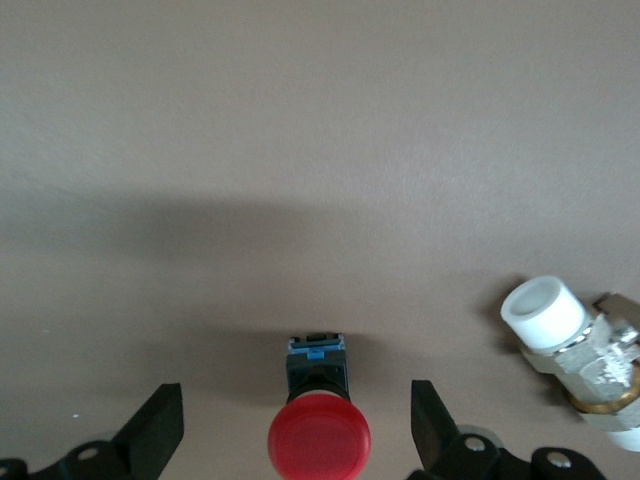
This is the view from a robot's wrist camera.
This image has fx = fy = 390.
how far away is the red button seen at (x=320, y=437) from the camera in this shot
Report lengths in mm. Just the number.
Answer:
146
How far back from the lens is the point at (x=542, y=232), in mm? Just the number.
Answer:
219
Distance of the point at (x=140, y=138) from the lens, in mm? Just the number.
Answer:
205
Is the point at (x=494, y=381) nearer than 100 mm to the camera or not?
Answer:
nope
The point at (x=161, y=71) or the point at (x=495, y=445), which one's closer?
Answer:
point at (x=495, y=445)
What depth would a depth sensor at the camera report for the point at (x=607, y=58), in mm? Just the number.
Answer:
208
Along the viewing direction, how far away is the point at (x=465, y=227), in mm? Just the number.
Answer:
217
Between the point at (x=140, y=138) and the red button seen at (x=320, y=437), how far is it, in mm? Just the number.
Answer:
172
